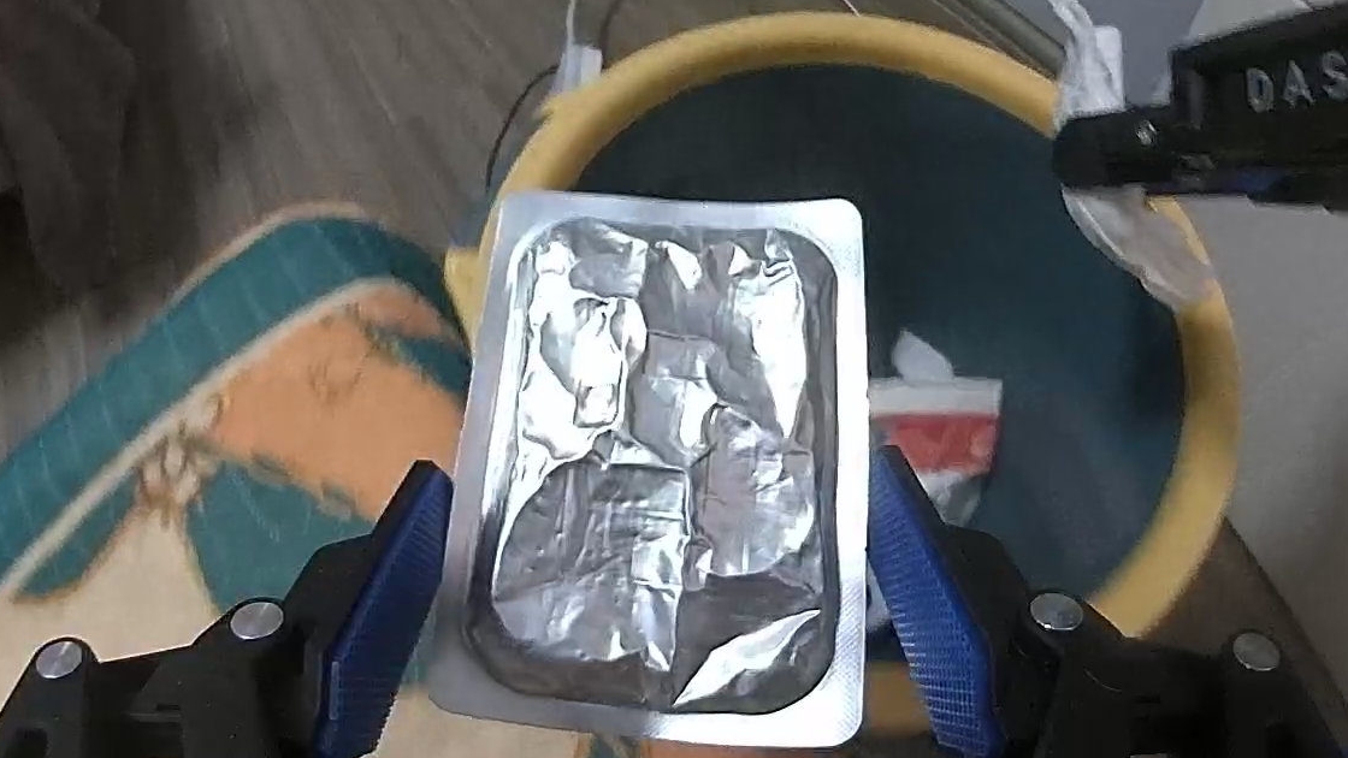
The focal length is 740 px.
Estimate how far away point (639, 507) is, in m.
0.108
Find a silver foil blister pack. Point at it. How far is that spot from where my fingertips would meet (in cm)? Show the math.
Where the fingertips would meet: pixel (659, 476), depth ≈ 13.1 cm
Silver foil blister pack: pixel (656, 549), depth ≈ 10.6 cm
Ahead = object depth - fingertip depth = 10.6 - 13.1 = -2.5 cm
Right of the fingertips ≈ 0.0 cm
Down from the fingertips ≈ 0.5 cm
Total distance = √(ahead² + right² + down²) = √((-2.5)² + 0.0² + 0.5²) = 2.5 cm
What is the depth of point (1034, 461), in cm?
32.8
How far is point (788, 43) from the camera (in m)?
0.284
